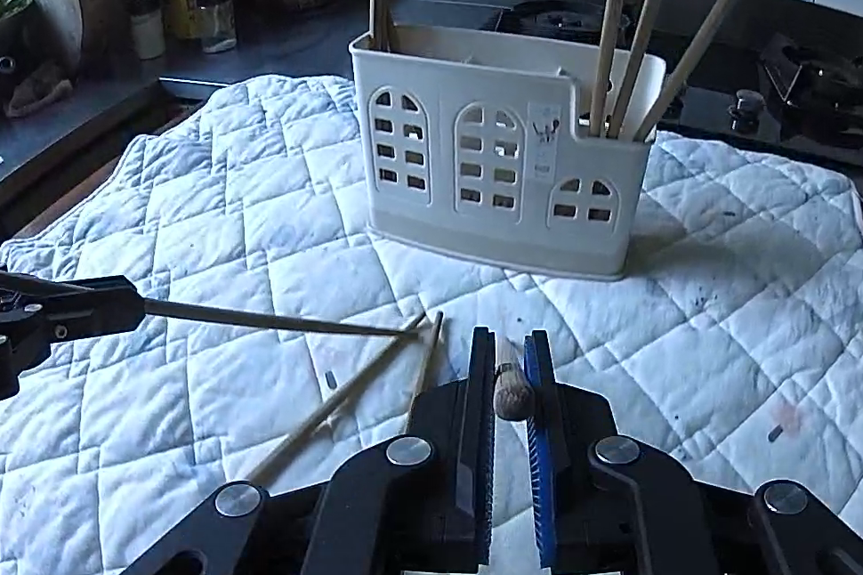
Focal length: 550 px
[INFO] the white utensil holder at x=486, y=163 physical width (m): 0.19
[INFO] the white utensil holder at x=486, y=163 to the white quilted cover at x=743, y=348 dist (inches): 8
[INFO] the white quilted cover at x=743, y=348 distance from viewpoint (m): 0.32
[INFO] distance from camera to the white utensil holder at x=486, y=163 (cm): 34
